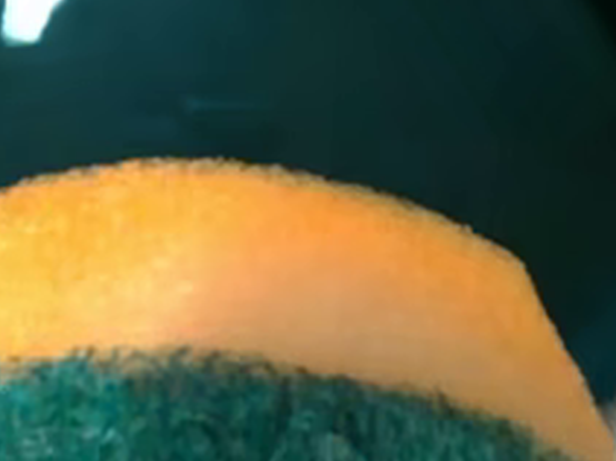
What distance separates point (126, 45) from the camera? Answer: Around 199 millimeters
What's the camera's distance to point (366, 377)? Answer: Around 72 millimeters
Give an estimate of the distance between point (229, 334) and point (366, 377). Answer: Around 11 millimeters
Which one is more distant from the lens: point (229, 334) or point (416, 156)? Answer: Point (416, 156)
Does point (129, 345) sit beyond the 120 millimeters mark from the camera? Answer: No
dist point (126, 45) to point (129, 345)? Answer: Around 142 millimeters
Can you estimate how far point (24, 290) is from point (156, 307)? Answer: Around 12 millimeters
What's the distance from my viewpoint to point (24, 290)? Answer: Around 74 millimeters
